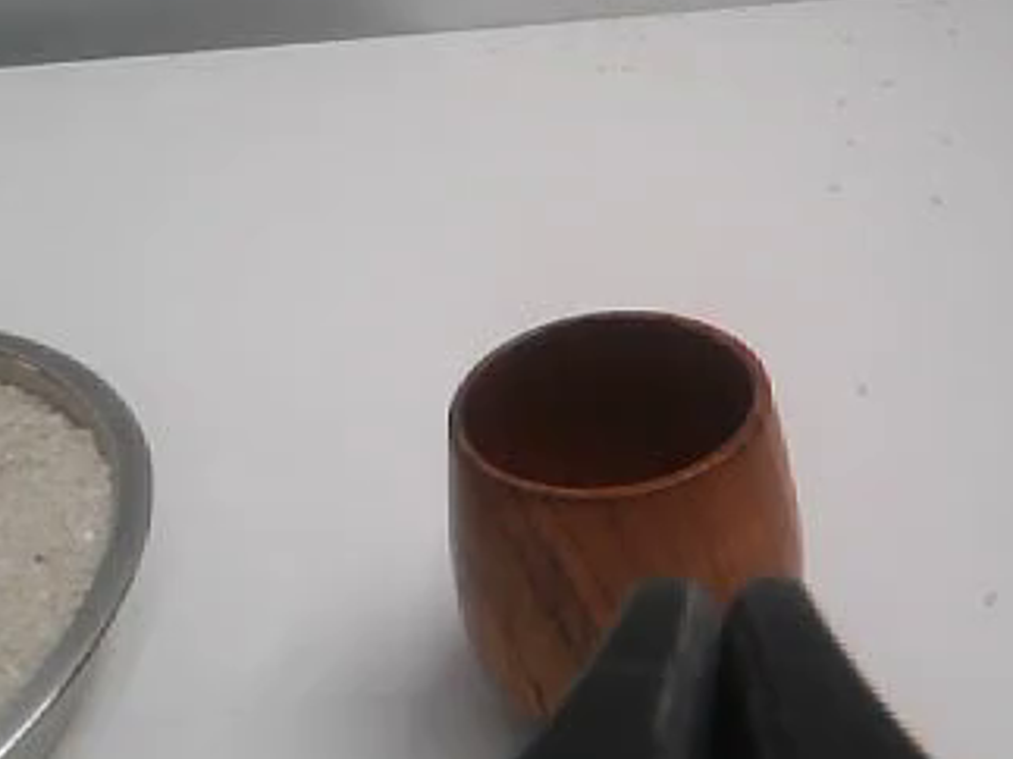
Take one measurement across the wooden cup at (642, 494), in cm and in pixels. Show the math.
Real size ≈ 7.0 cm
Edges: (452, 542), (784, 459)
Apparent size = √((784 - 452)² + (542 - 459)²) = 342 px
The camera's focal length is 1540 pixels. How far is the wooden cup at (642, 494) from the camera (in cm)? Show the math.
Depth = focal length × real size / apparent size = 1540 × 7.0 / 342 = 31.5 cm
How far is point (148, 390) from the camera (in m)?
0.46
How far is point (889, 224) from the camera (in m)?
0.52
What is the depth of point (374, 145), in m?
0.58
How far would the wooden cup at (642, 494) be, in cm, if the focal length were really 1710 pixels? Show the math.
Depth = focal length × real size / apparent size = 1710 × 7.0 / 342 = 35.0 cm
